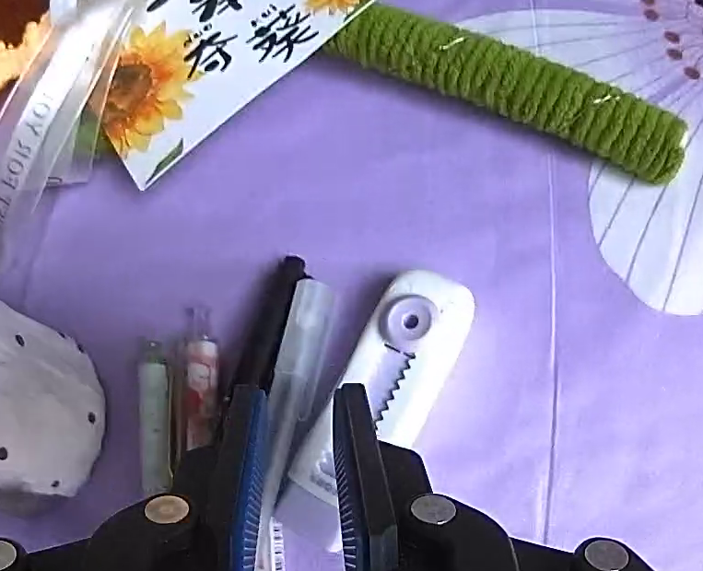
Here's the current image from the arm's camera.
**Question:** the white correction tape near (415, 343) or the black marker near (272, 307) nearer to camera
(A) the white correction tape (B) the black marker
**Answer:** (A)

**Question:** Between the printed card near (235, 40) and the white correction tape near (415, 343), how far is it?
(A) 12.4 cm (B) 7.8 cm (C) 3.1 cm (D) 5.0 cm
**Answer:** (A)

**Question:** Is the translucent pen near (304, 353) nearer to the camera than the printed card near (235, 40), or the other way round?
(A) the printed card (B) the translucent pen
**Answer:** (B)

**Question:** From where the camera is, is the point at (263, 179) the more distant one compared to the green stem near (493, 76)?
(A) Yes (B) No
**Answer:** (A)

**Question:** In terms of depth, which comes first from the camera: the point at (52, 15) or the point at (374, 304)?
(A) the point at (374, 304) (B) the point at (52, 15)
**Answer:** (A)

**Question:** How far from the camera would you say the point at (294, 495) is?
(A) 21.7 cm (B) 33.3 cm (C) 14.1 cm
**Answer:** (C)

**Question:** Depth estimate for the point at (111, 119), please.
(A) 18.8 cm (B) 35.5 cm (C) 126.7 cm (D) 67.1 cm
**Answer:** (A)

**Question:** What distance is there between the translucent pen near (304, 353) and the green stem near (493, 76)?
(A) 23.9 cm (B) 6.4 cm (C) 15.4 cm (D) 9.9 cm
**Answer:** (D)

